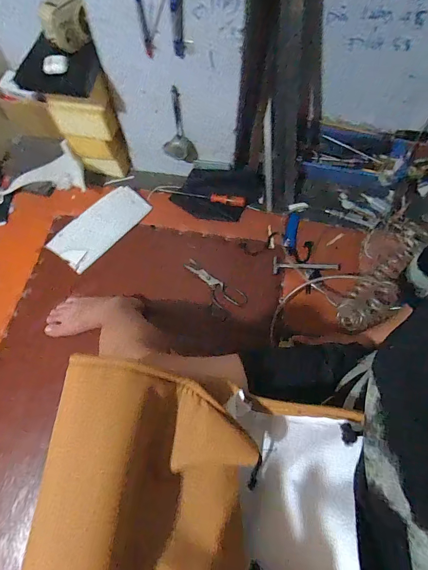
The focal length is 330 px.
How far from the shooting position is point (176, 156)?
3.191 feet

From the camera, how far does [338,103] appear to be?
103.5cm

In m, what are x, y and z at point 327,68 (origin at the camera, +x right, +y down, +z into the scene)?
(0.328, -0.624, 0.950)

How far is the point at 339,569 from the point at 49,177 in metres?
1.116

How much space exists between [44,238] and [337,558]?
0.991m

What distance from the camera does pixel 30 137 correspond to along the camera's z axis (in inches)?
41.42

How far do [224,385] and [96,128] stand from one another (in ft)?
2.545

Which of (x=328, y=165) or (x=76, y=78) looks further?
(x=328, y=165)

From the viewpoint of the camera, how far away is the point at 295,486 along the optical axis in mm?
339

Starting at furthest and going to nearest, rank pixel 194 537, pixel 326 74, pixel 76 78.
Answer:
pixel 326 74, pixel 76 78, pixel 194 537

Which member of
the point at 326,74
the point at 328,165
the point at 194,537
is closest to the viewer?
the point at 194,537

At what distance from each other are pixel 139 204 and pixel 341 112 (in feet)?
2.321

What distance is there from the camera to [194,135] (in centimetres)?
91.4

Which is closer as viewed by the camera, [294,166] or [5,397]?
[5,397]

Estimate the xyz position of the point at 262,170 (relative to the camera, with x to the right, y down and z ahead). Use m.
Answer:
(0.147, -0.348, 1.000)

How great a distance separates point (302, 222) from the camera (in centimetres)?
101.1

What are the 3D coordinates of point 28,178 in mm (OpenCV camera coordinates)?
(-565, -325, 1007)

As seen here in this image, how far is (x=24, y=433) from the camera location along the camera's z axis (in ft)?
2.537

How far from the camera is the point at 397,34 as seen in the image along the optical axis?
0.880 m

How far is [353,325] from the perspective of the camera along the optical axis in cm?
82.3

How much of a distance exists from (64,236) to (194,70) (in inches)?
21.44

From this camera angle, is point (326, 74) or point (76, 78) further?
point (326, 74)

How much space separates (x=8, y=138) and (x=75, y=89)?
1.476 ft
